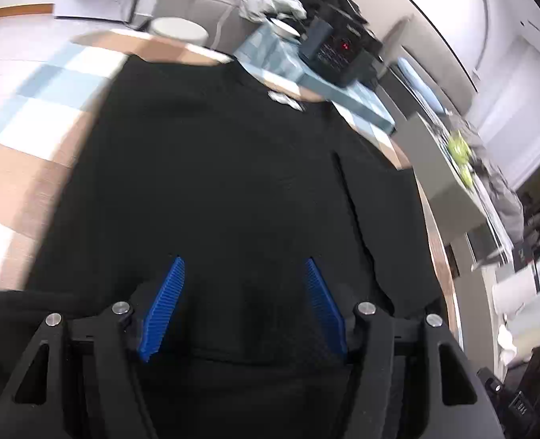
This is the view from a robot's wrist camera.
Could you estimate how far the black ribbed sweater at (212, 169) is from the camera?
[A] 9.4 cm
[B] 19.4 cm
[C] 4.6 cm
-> B
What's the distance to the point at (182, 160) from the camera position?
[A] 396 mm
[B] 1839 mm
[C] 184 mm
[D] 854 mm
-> C
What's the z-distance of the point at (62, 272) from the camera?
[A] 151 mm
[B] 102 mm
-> B
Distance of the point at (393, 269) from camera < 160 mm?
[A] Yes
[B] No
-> B
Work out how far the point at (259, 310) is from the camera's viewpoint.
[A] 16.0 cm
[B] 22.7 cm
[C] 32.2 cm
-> A
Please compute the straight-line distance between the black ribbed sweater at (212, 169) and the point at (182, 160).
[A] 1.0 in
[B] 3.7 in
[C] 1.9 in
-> A
